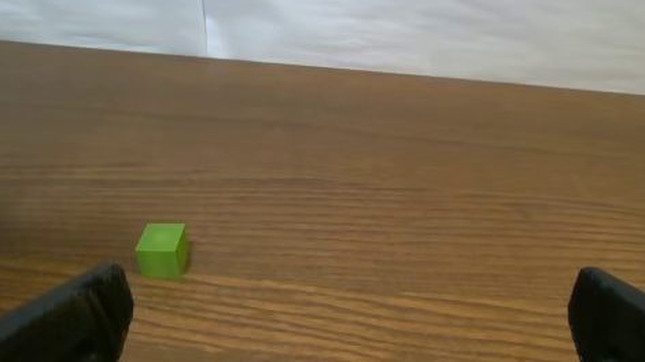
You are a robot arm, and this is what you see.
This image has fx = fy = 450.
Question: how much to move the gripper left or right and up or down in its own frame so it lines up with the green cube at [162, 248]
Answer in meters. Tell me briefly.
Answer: You'd move 0.127 meters left and 0.125 meters down.

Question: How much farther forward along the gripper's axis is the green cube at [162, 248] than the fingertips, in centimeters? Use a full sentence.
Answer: The approach-axis offset between the TCP and the green cube at [162, 248] is 15.8 centimeters.

